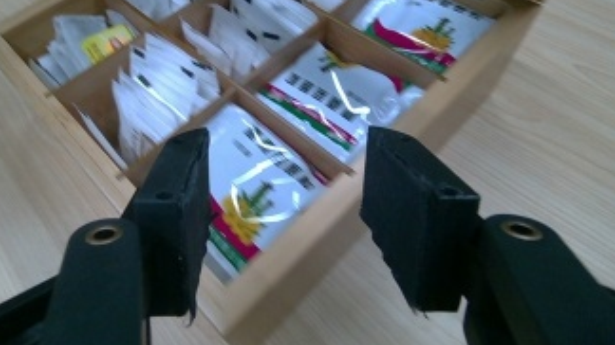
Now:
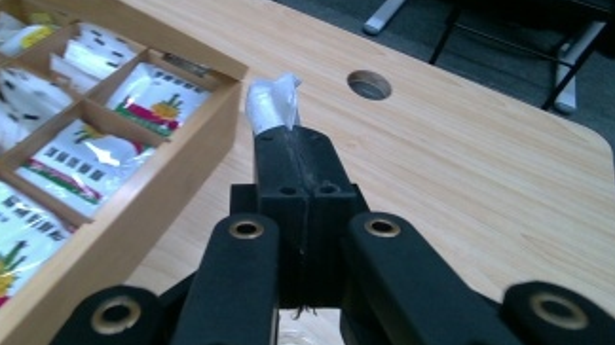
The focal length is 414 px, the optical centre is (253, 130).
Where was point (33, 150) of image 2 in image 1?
[271, 75]
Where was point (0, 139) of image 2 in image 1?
[233, 59]
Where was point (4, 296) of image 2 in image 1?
[252, 244]
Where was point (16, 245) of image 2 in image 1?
[261, 186]
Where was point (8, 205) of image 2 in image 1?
[250, 137]
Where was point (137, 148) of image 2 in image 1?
[396, 85]
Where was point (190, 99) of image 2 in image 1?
[465, 26]
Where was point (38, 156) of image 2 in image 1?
[278, 82]
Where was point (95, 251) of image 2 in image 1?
[352, 209]
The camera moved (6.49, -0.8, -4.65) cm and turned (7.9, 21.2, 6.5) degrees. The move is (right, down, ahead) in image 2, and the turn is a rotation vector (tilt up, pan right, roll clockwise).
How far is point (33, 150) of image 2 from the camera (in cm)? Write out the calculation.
In image 1: (271, 75)
Lens distortion: small
Corrected for the turn = (271, 75) rotated by (-7.9, -21.2, -6.5) degrees = (110, 139)
Parallax in x = 110 - 33 = 77 px
Pixels from centre = 110 - 253 = -143 px
Depth = (focal length * move right - pixels from centre * move ahead) / parallax = (414 * 6.49 - (-143) * (-4.65)) / 77 = (2686.86 - 664.95) / 77 = 2021.91 / 77 = 26.3 cm
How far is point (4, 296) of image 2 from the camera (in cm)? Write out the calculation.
In image 1: (252, 244)
Lens distortion: small
Corrected for the turn = (252, 244) rotated by (-7.9, -21.2, -6.5) degrees = (106, 328)
Parallax in x = 106 - 4 = 102 px
Pixels from centre = 106 - 253 = -147 px
Depth = (focal length * move right - pixels from centre * move ahead) / parallax = (414 * 6.49 - (-147) * (-4.65)) / 102 = (2686.86 - 683.55) / 102 = 2003.31 / 102 = 19.6 cm
